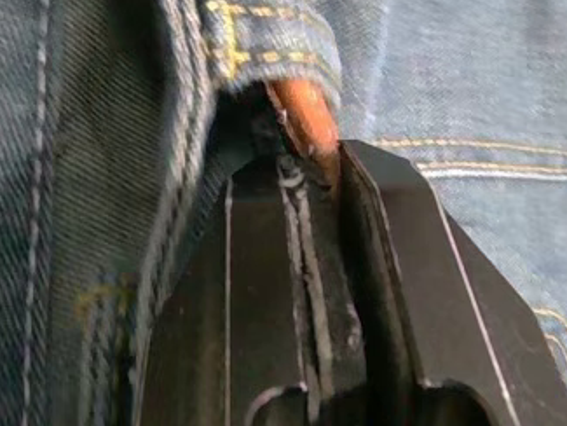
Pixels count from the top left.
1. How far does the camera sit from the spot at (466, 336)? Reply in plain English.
About 6.2 centimetres.
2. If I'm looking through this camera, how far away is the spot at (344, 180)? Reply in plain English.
Close to 8.3 centimetres.
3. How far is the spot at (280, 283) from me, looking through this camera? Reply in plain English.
The camera is 6.6 centimetres from the spot at (280, 283).
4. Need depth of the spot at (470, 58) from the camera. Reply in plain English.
Looks like 16.8 centimetres.
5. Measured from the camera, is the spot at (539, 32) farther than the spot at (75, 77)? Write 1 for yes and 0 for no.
1
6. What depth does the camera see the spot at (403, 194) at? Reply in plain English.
Estimated at 7.5 centimetres.
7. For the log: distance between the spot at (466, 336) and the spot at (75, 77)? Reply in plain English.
That's roughly 6.2 centimetres.
